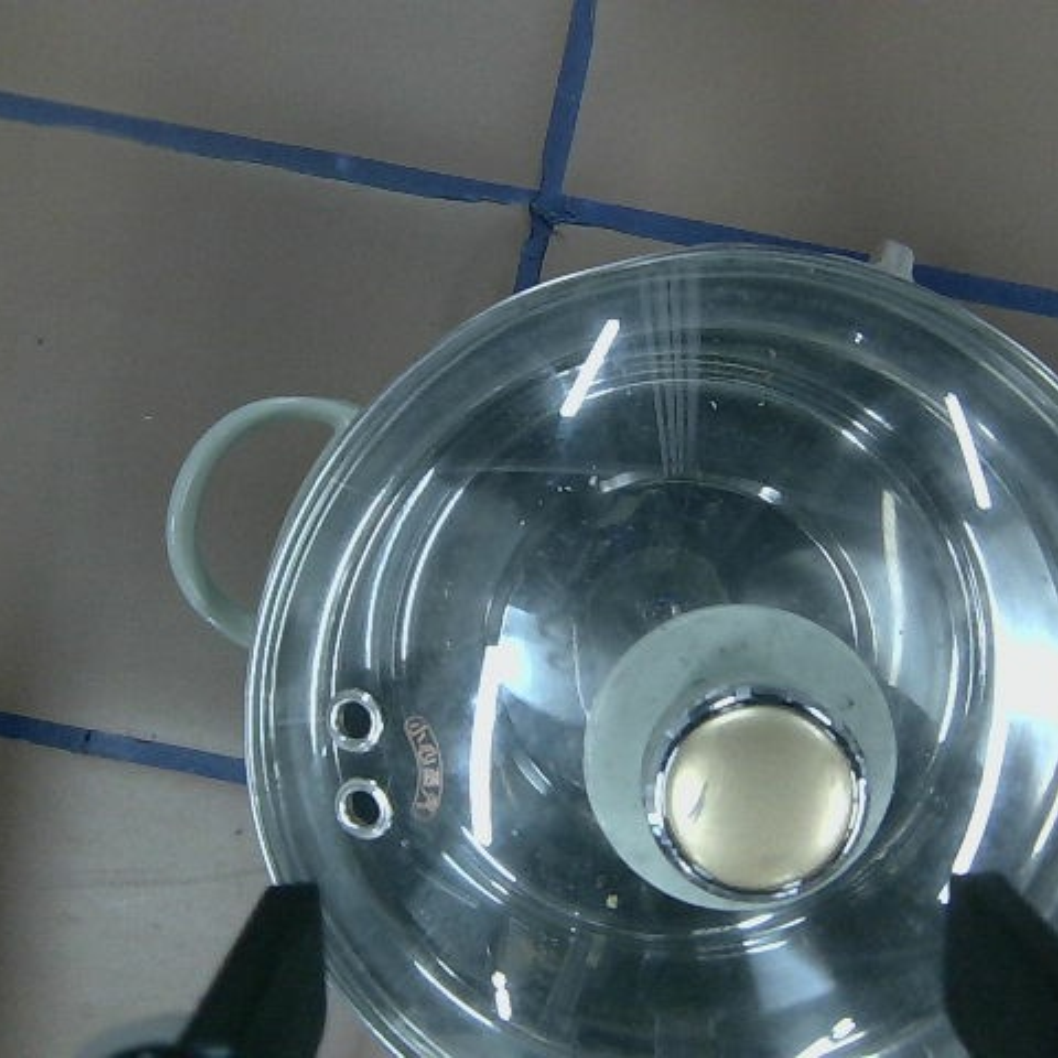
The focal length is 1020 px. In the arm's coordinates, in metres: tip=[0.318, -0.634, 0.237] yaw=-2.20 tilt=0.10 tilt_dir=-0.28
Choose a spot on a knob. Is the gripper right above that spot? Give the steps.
Knob: at (759, 787)
Going straight down, the gripper lands at: (618, 801)
Gap right in the image ≈ 0.028 m
Gap up in the image ≈ 0.008 m
Image right, in the arm's axes = (cos(yaw), sin(yaw)) = (cos(-2.20), sin(-2.20)) = (-0.589, -0.808)
Image up, in the arm's axes = (-sin(yaw), cos(yaw)) = (0.808, -0.589)
Move = gap right × image right + gap up × image up = 0.028 × (-0.589, -0.808) + 0.008 × (0.808, -0.589) = (-0.010, -0.027) m
Target = tip + move = (0.318, -0.634) + (-0.010, -0.027) = (0.308, -0.661) m
Length of the move = √((-0.010)² + (-0.027)²) = 0.029 m
Lined up (within 0.02 m)? 0.029 ≥ 0.02, so no
